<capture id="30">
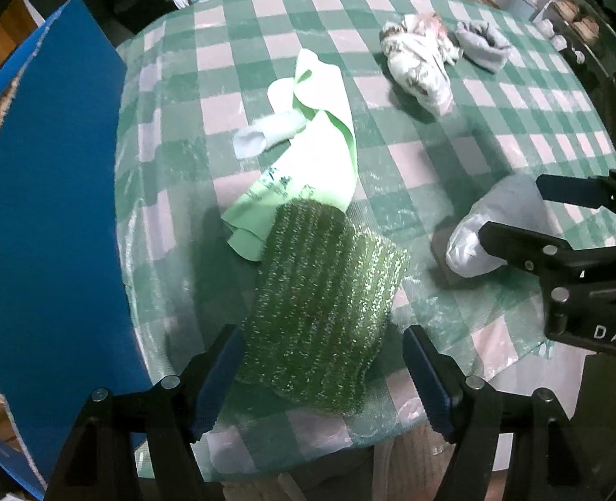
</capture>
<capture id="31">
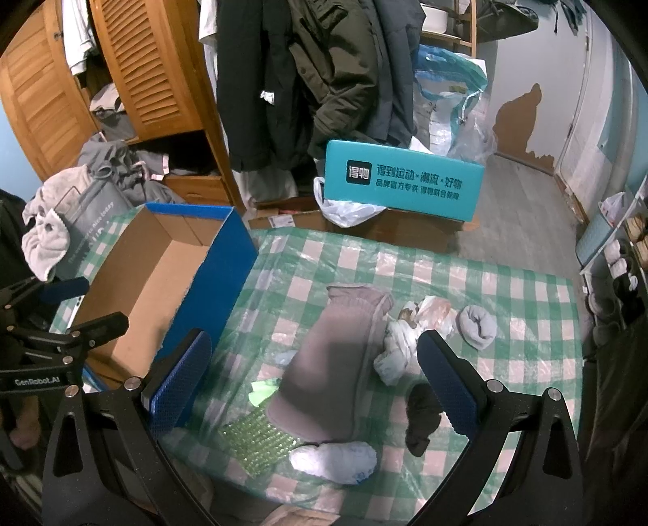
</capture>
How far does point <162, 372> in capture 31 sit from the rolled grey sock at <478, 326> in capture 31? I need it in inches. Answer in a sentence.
Point <162, 372> in capture 31 lies at a distance from the rolled grey sock at <478, 326> in capture 31 of about 13.9 inches.
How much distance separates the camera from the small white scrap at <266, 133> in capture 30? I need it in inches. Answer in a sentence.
The camera sees the small white scrap at <266, 133> in capture 30 at a depth of 5.9 inches.
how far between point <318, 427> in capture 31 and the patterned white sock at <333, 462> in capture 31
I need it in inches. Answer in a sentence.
In the real scene, point <318, 427> in capture 31 and the patterned white sock at <333, 462> in capture 31 are separated by 2.1 inches, point to point.
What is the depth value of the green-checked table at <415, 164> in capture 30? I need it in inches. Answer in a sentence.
The green-checked table at <415, 164> in capture 30 is at a depth of 6.8 inches.
